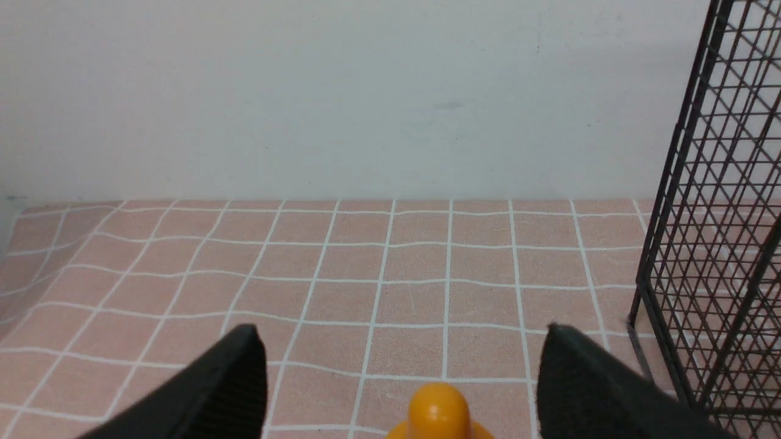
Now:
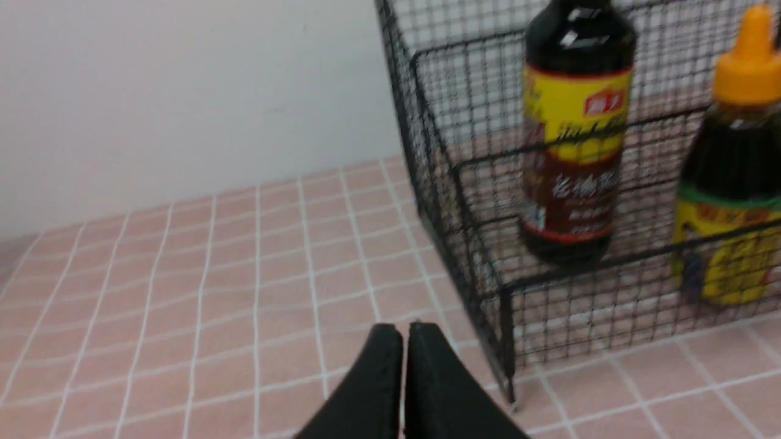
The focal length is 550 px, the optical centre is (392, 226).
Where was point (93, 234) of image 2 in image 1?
[178, 220]
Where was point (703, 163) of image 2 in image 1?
out of view
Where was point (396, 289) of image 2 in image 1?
out of view
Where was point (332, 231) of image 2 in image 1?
[486, 310]
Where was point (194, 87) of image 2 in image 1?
[340, 58]
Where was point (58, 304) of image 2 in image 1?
[107, 319]
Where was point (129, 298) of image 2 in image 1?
[191, 338]
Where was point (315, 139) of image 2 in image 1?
[484, 157]
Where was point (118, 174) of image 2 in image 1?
[223, 151]
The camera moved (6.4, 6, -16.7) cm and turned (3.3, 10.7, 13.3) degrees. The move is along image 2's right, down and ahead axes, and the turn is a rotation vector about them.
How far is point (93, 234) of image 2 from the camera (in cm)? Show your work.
Match in image 1: (178, 220)
Lens distortion: small
Without the rotation = (178, 220) rotated by (-3.3, -10.7, -13.3) degrees = (58, 320)
Shift in y = 320 - 234 = 86 px
Pixels from centre = 320 - 226 = 94 px
Depth = (focal length × move down - pixels from centre × move ahead) / shift = (550 × 6 - 94 × (-16.7)) / 86 = (3300 - (-1569.8)) / 86 = 4869.8 / 86 = 56.6 cm
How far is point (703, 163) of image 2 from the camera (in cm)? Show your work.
Match in image 1: out of view, so can't triangulate
Estimated depth ≈ 30.8 cm
